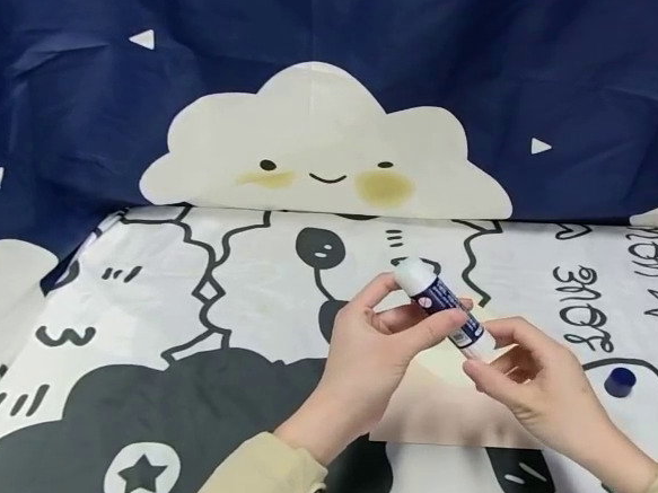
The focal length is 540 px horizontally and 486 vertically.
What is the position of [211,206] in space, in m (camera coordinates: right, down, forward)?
(-0.159, -0.062, 0.806)

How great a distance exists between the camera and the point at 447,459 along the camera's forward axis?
0.476 m

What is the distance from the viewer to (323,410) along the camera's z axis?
0.342 m

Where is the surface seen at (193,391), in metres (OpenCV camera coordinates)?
(-0.129, 0.160, 0.571)

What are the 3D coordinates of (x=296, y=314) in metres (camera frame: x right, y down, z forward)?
(-0.033, 0.085, 0.625)

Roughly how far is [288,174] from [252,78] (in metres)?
0.157

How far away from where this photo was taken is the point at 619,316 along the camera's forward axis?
57.0cm

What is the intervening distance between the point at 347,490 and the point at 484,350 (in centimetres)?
21.0

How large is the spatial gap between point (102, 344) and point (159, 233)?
0.189 metres

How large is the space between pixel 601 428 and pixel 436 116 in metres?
0.396

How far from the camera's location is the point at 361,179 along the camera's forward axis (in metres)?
0.693

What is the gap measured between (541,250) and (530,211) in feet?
0.194

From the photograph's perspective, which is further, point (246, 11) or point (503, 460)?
point (246, 11)

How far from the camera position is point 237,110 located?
63.2cm

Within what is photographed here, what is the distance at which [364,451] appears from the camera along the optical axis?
0.498 m

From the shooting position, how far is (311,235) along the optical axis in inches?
29.07

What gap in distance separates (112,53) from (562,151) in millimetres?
491

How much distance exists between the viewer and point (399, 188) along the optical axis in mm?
696

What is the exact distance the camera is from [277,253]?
714 millimetres
